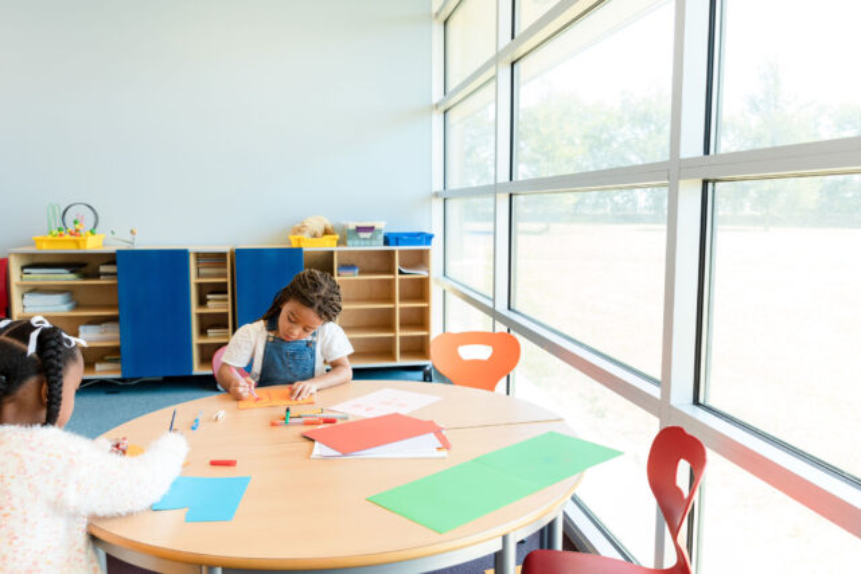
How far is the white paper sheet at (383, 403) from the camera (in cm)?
214.1
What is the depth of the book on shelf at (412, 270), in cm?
524.0
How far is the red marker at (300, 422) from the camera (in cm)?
194.3
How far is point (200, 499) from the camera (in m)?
1.440
